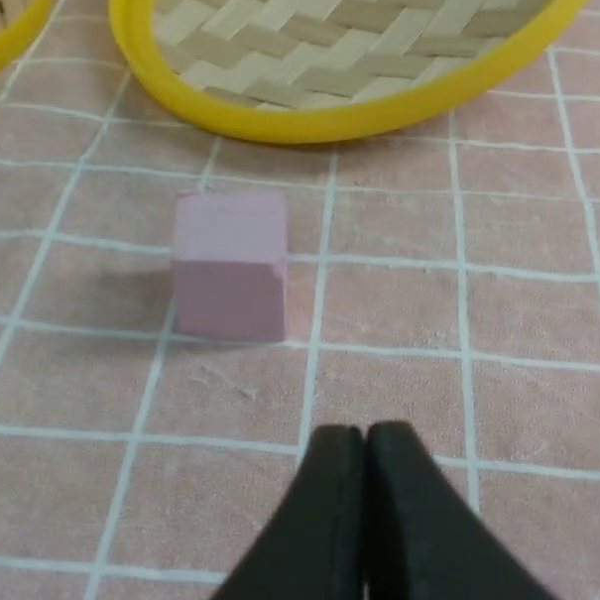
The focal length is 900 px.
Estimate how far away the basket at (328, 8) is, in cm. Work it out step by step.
Physical size ≈ 20.6 cm
Edge pixels: (111, 14), (574, 14)
Size in pixels = 574 − 111 = 463 px
Distance = focal length × physical size ÷ size in pixels = 900 × 20.6 ÷ 463 = 40.0 cm
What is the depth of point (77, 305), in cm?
30.7
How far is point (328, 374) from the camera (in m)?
0.286
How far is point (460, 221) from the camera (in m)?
0.342
